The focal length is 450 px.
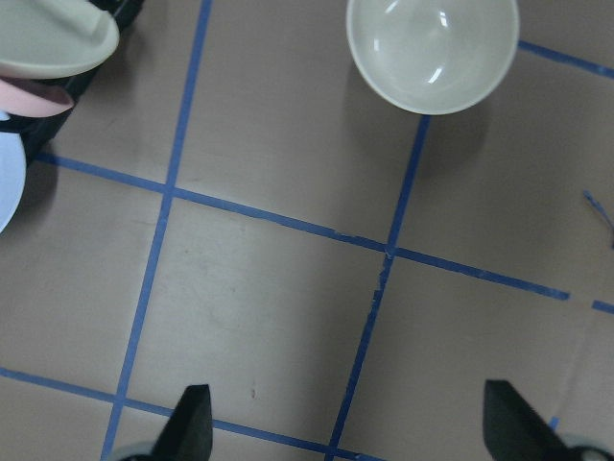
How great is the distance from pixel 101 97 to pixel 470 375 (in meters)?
0.489

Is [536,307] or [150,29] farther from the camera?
[536,307]

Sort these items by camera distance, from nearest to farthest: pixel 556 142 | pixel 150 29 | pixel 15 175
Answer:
pixel 15 175 < pixel 150 29 < pixel 556 142

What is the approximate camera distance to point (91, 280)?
1.520 ft

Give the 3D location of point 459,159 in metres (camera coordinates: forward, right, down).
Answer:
(0.465, 0.149, -0.072)

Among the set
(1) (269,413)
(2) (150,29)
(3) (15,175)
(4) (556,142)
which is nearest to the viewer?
(3) (15,175)

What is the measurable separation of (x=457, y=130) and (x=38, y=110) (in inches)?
14.92

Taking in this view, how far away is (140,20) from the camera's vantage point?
16.71 inches

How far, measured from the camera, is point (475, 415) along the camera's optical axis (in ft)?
1.705

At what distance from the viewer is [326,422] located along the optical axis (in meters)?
0.506

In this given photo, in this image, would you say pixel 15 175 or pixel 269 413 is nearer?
pixel 15 175

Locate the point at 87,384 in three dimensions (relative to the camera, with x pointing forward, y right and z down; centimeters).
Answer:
(48.1, -24.4, 16.7)

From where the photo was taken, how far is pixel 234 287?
0.473m

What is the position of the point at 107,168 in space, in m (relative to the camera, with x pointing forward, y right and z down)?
(0.446, -0.206, -0.060)

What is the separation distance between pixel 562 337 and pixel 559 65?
0.296 m

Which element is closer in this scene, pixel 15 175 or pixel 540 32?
pixel 15 175

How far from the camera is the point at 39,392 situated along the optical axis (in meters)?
0.479

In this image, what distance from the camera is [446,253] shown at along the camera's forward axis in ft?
1.582

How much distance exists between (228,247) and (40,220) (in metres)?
0.190

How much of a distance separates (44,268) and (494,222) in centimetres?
47.2

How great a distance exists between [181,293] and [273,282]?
9.7 cm

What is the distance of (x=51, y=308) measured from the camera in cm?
46.7

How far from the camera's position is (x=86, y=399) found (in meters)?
0.483
